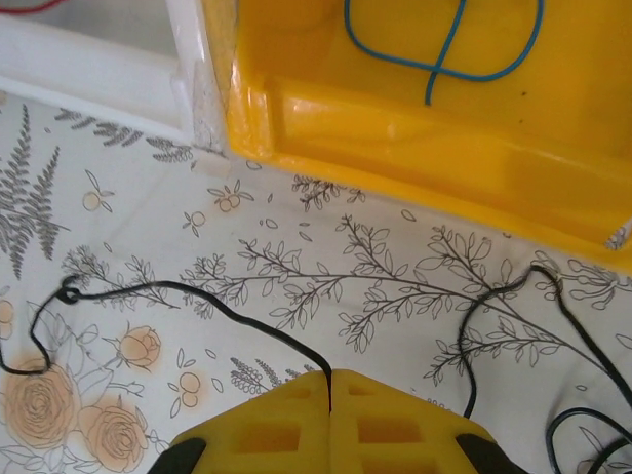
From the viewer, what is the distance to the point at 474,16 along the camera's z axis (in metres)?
0.13

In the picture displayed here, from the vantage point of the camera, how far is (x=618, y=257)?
0.09 meters

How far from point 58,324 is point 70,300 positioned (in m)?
0.01

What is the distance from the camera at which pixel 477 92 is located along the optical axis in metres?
0.13

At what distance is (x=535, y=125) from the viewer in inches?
4.89

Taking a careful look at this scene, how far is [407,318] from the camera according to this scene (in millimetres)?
136

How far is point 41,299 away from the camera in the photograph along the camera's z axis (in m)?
0.18

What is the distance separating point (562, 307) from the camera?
12.4 cm

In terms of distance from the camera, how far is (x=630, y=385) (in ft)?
0.39

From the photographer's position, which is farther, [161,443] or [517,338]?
[161,443]

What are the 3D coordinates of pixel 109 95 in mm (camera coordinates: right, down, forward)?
(-65, -44, 126)

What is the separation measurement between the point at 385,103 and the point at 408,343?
0.08 metres

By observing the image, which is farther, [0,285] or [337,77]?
[0,285]

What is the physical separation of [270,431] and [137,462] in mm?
122

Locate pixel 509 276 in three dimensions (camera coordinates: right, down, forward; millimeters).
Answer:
(63, 13, 129)

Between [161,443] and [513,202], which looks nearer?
[513,202]

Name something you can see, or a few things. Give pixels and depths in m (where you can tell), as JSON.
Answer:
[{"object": "table", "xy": [352, 259], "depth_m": 0.142}, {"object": "black wire", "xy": [200, 293]}]

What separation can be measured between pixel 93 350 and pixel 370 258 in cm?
12.3
